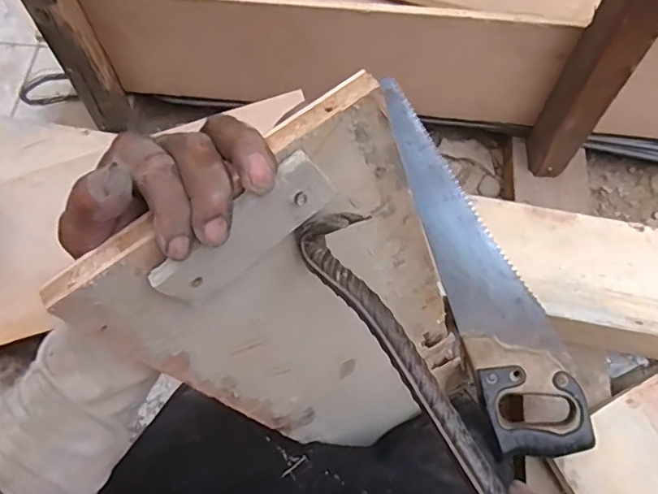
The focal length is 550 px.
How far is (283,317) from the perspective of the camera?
1.289 feet

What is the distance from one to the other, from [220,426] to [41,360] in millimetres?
267

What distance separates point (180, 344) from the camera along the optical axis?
1.156 ft

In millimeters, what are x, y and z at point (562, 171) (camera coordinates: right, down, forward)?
(360, -117, 848)

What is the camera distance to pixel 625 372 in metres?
0.81

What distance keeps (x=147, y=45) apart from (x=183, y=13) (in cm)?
7.3

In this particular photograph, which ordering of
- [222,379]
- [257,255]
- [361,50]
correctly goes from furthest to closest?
1. [361,50]
2. [222,379]
3. [257,255]

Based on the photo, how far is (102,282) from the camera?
27.7 centimetres

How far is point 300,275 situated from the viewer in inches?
14.11

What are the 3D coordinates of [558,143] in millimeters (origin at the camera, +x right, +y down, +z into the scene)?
(326, -147, 783)

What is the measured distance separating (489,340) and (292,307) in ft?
1.12

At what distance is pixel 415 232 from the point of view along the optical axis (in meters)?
0.40

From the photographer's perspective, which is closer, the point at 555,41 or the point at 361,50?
the point at 555,41

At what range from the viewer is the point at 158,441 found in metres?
0.57

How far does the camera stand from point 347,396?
56.8 centimetres

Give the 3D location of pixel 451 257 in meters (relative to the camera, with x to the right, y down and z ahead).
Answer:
(0.148, 0.013, 0.669)

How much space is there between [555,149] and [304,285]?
0.57m

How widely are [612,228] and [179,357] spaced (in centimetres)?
69.8

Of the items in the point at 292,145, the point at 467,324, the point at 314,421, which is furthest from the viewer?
the point at 467,324

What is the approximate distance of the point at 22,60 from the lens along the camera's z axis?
104.2 centimetres

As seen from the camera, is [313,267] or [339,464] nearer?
[313,267]

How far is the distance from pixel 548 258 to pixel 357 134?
0.59m

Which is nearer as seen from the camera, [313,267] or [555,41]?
[313,267]
